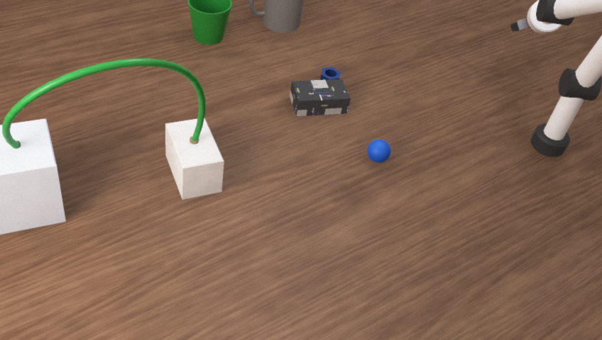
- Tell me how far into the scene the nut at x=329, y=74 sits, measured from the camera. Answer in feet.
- 4.6 feet
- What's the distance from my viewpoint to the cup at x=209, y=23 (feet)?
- 4.6 feet
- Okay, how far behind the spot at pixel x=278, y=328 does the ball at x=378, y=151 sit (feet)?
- 0.8 feet
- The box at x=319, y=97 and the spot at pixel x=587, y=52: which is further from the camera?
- the spot at pixel x=587, y=52
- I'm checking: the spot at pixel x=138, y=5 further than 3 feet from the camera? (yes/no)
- yes
